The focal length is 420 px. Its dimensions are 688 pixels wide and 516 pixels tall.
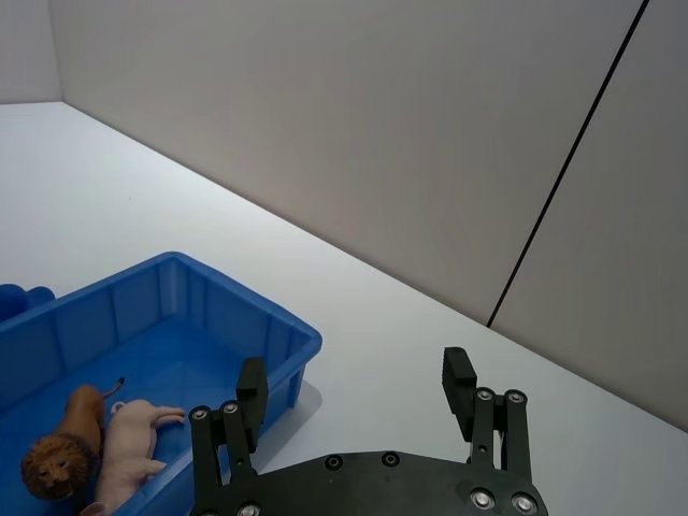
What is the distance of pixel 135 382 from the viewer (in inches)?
13.89

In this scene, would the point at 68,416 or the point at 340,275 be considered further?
the point at 340,275

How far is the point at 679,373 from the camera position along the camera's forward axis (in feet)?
1.399

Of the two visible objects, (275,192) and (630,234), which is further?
(275,192)

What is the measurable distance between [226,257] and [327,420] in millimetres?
265

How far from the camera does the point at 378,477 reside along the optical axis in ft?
0.351

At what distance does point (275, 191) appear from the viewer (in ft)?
2.153

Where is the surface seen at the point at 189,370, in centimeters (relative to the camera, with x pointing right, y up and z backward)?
(-13.5, -9.9, -37.5)

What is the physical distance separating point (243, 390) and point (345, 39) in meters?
0.472

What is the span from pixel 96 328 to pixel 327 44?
41.1cm

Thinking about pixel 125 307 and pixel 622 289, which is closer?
pixel 125 307

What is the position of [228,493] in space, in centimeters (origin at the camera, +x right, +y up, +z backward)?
(-2.8, -5.9, -10.5)

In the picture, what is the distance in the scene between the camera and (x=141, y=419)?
0.295m

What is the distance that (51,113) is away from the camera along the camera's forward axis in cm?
82.0

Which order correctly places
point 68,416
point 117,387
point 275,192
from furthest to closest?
point 275,192
point 117,387
point 68,416

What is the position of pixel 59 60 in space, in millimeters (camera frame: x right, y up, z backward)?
(-580, 407, -862)

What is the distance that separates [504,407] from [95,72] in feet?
3.100

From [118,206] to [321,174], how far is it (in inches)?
11.33

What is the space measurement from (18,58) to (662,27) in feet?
3.283

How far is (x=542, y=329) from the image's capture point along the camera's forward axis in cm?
49.5

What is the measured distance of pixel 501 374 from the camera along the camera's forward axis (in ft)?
1.497

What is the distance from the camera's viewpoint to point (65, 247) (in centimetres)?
49.3

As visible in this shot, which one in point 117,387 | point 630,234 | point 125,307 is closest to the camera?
point 117,387
